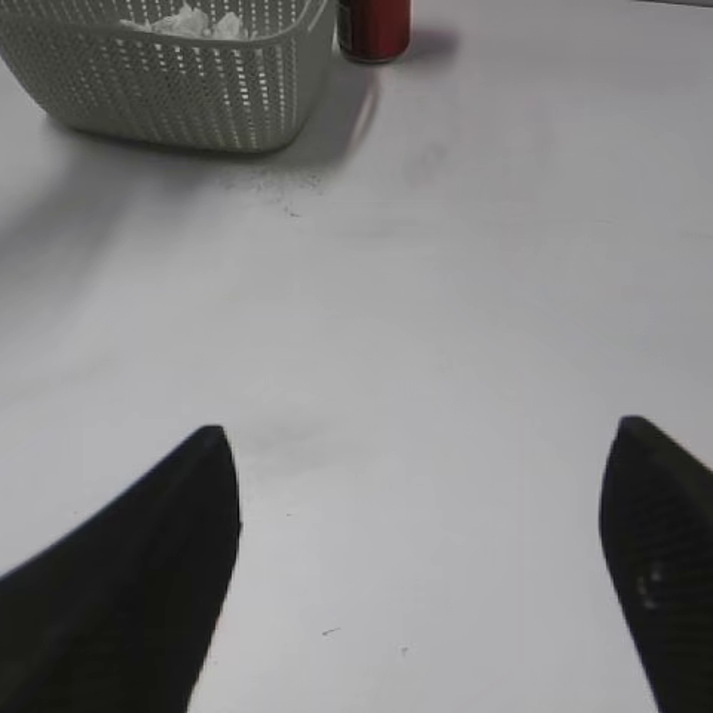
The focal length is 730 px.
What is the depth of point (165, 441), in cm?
34.6
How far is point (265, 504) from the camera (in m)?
0.328
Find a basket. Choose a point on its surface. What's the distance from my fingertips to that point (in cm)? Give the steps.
Where the fingertips would meet: at (425, 482), depth ≈ 12.1 cm
Basket: at (177, 83), depth ≈ 41.0 cm
Ahead = object depth - fingertip depth = 41.0 - 12.1 = 28.9 cm
Right of the fingertips ≈ -14.1 cm
Down from the fingertips ≈ -16.3 cm
Total distance = sqrt(ahead^2 + right^2 + down^2) = sqrt(28.9^2 + (-14.1)^2 + (-16.3)^2) = 36.1 cm
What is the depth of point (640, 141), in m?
0.465
